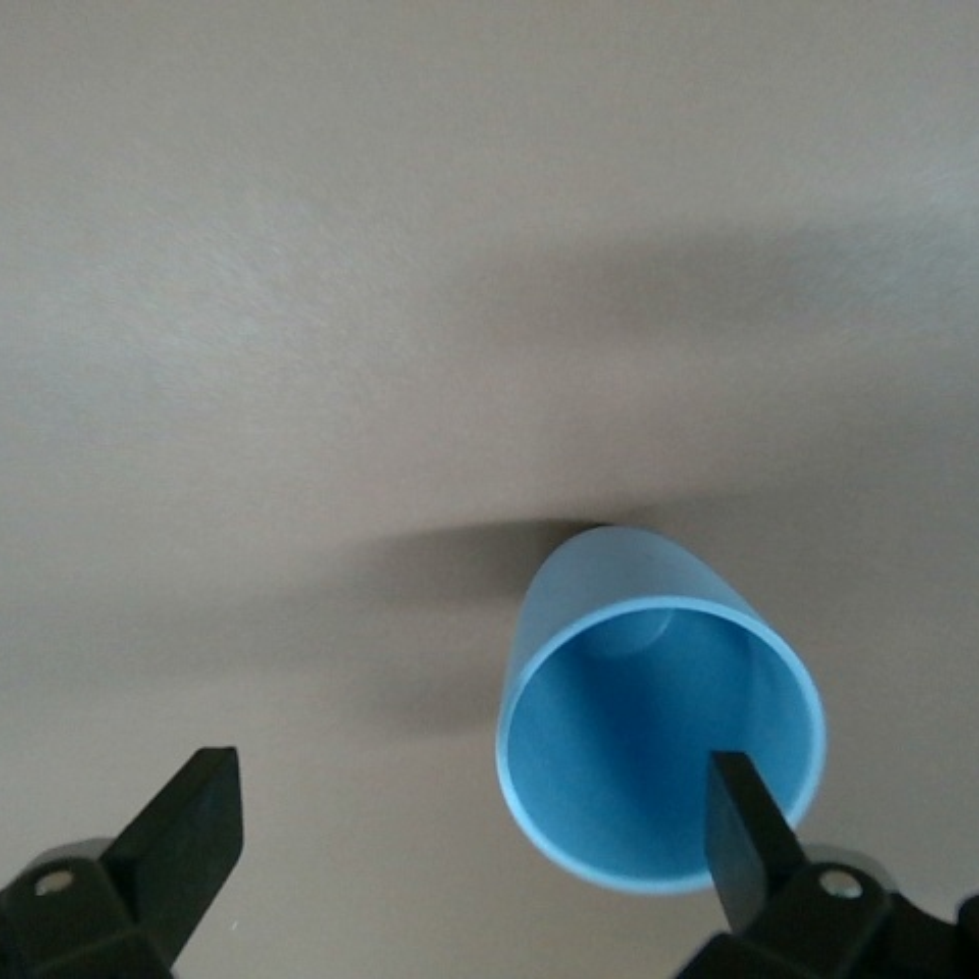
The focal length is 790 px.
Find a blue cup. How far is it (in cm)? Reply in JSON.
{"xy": [645, 667], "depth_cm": 27.6}
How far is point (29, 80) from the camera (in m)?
0.24
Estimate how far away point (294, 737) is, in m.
0.29
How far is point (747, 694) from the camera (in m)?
0.23
